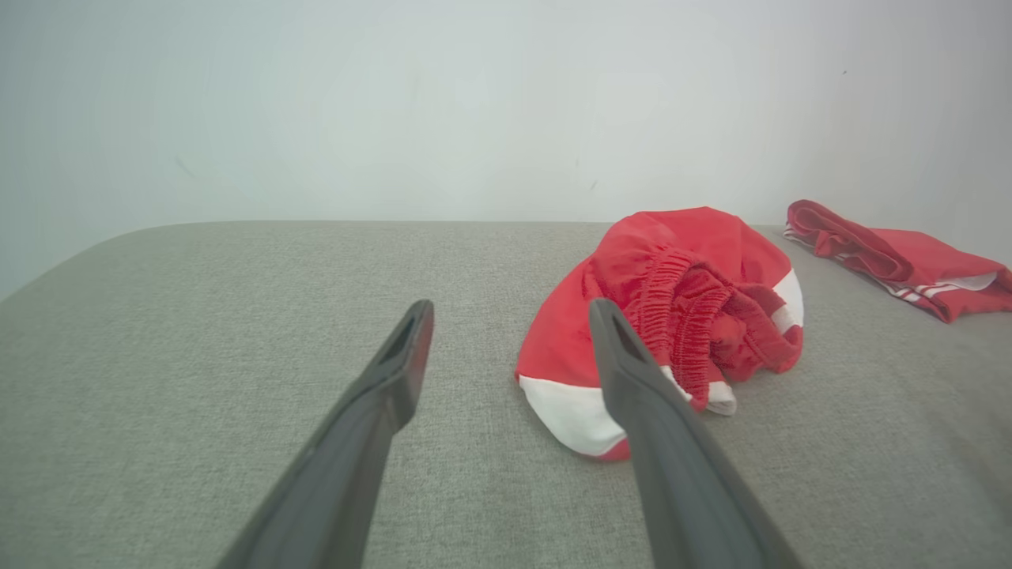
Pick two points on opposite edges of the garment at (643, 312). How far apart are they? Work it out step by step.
Physical span ≈ 12.5 cm
Edge pixels: (594, 251), (725, 415)
Span in pixels = √((725 − 594)² + (415 − 251)²) = 210 px
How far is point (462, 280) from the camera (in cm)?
31.1
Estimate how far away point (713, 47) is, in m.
0.532
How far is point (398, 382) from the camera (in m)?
0.081
